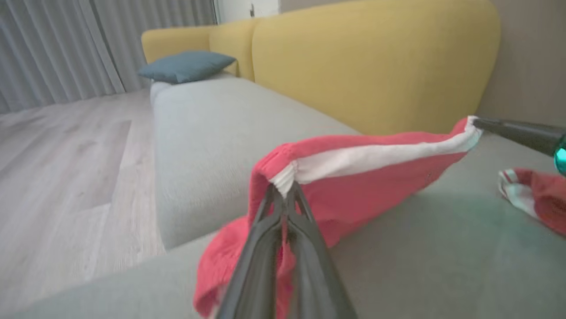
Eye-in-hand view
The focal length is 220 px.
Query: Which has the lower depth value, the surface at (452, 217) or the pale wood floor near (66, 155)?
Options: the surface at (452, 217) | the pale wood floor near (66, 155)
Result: the surface at (452, 217)
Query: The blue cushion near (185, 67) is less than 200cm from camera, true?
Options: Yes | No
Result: Yes
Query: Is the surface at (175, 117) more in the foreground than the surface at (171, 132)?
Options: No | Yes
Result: No
